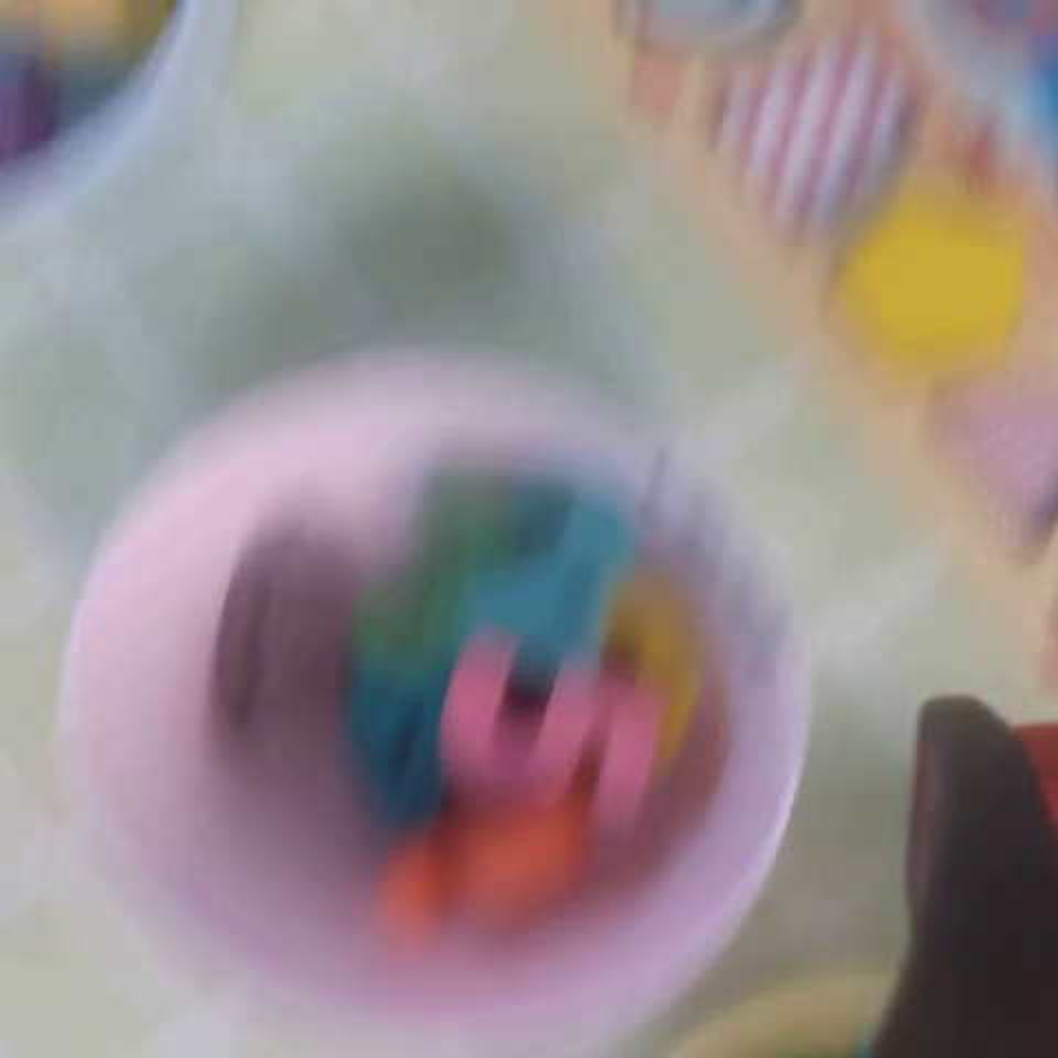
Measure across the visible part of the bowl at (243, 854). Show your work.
True size: about 12.4 cm
Edge pixels: (83, 597), (789, 805)
Size in pixels = sqrt((789 - 83)^2 + (805 - 597)^2) = 736 px
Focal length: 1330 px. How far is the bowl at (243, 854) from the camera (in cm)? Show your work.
Depth = focal length * true size / size in pixels = 1330 * 12.4 / 736 = 22.4 cm
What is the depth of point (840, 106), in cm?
26.3
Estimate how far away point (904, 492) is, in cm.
26.7
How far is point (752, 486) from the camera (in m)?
0.268
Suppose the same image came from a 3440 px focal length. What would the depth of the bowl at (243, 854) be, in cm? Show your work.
Depth = focal length * true size / size in pixels = 3440 * 12.4 / 736 = 58.0 cm
